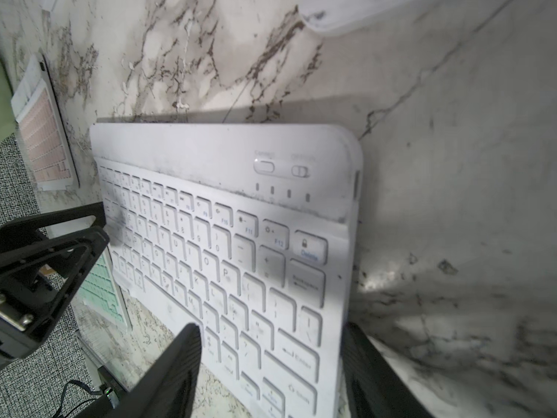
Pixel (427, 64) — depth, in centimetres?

It's 6.7 centimetres away.

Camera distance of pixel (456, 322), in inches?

Estimated at 3.1 inches.

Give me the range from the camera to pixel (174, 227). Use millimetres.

About 157 millimetres from the camera.

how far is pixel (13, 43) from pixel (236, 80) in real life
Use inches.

Roughly 18.7 inches.

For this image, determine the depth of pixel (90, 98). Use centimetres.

Around 21.5 centimetres.

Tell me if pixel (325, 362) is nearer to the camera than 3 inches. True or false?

False

